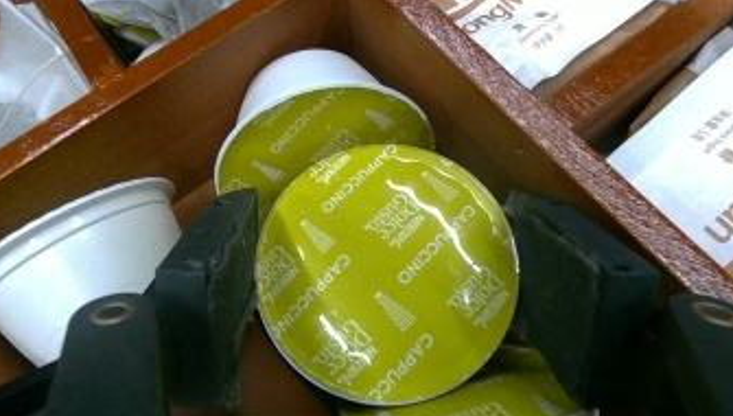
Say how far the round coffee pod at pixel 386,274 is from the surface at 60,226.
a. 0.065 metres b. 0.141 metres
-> a
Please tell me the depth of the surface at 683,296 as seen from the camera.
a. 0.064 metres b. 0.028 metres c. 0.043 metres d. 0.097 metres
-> a
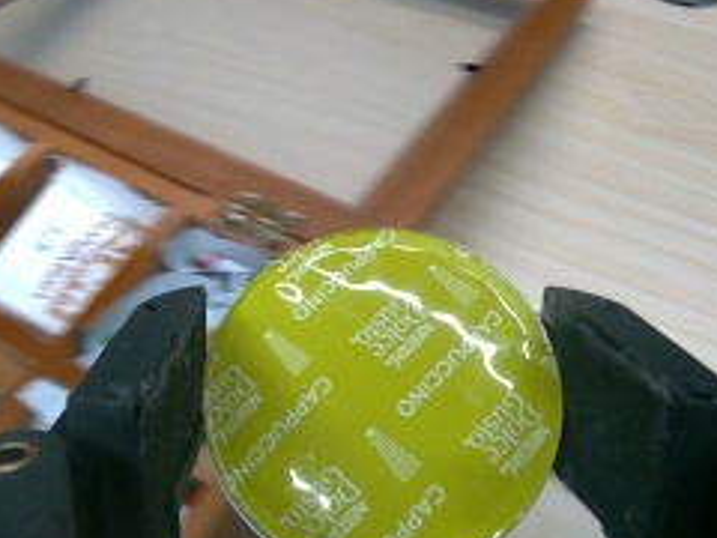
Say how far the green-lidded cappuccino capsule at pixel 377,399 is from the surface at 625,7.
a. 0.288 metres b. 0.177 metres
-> a
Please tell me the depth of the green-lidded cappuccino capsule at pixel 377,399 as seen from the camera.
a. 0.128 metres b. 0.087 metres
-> b
